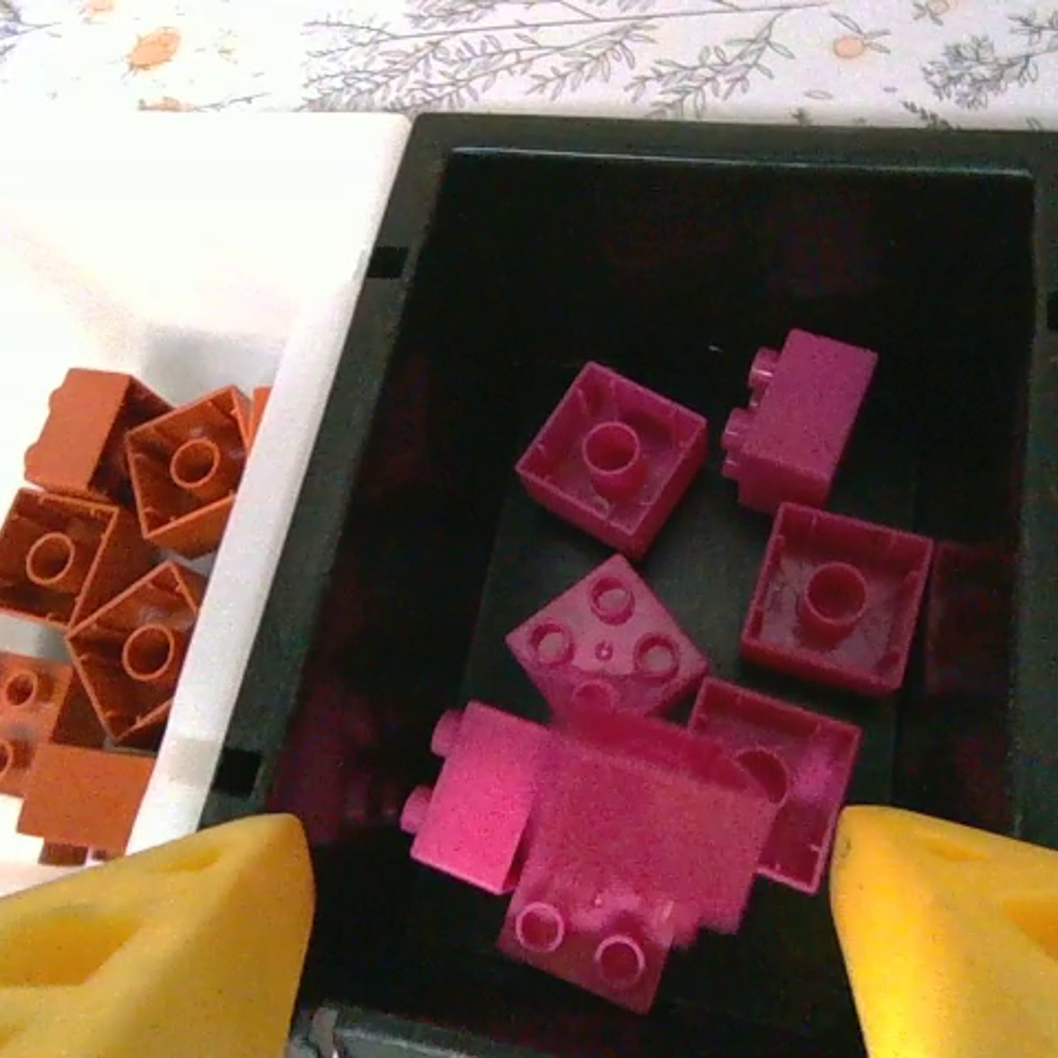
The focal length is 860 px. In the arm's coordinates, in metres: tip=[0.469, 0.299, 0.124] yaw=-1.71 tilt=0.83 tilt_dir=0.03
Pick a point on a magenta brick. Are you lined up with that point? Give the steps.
Magenta brick: at (655, 818)
Spot straight below the gripper: (643, 861)
Gap right in the image ≈ 0.003 m
Gap up in the image ≈ 0.007 m
Image right, in the arm's axes = (cos(yaw), sin(yaw)) = (cos(-1.71), sin(-1.71)) = (-0.139, -0.990)
Image up, in the arm's axes = (-sin(yaw), cos(yaw)) = (0.990, -0.139)
Move = gap right × image right + gap up × image up = 0.003 × (-0.139, -0.990) + 0.007 × (0.990, -0.139) = (0.007, -0.004) m
Goal = tip + move = (0.469, 0.299) + (0.007, -0.004) = (0.476, 0.295) m
Length of the move = √(0.007² + (-0.004)²) = 0.008 m
Lined up (within 0.02 m)? 0.008 < 0.02, so yes
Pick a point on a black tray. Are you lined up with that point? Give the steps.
Black tray: at (325, 554)
Spot straight below the gripper: (643, 861)
Gap right in the image ≈ -0.042 m
Gap up in the image ≈ 0.046 m
Image right, in the arm's axes = (cos(yaw), sin(yaw)) = (cos(-1.71), sin(-1.71)) = (-0.139, -0.990)
Image up, in the arm's axes = (-sin(yaw), cos(yaw)) = (0.990, -0.139)
Move = gap right × image right + gap up × image up = -0.042 × (-0.139, -0.990) + 0.046 × (0.990, -0.139) = (0.051, 0.035) m
Goal = tip + move = (0.469, 0.299) + (0.051, 0.035) = (0.520, 0.334) m
Length of the move = √(0.051² + 0.035²) = 0.062 m
Lined up (within 0.02 m)? 0.062 ≥ 0.02, so no
